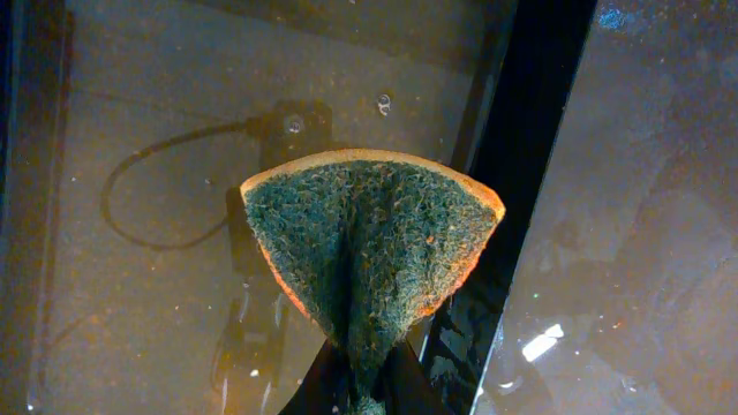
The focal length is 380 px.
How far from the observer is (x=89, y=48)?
129 mm

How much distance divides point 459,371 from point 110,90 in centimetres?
17.5

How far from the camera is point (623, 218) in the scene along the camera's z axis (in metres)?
0.19

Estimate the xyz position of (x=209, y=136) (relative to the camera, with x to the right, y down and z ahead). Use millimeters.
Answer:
(-61, -28, 142)

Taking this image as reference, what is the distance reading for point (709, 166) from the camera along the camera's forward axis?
0.633ft

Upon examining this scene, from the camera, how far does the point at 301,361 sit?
0.17 meters

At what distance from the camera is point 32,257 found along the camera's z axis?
0.454 ft

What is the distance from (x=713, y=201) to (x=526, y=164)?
0.14 m

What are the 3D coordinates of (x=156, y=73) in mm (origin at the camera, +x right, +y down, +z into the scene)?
(-77, -49, 134)

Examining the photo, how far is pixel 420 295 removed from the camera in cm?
7.9

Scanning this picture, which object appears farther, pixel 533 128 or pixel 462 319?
pixel 462 319

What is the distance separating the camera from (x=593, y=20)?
12.0 cm

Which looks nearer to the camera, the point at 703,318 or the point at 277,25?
the point at 277,25

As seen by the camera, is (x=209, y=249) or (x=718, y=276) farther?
(x=718, y=276)

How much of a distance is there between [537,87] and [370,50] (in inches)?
2.56

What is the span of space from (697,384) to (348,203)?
267 millimetres

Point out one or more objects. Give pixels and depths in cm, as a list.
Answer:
- black tray (137, 173): 14.0 cm
- folded sponge (369, 249): 7.9 cm

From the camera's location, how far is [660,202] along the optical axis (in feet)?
0.63
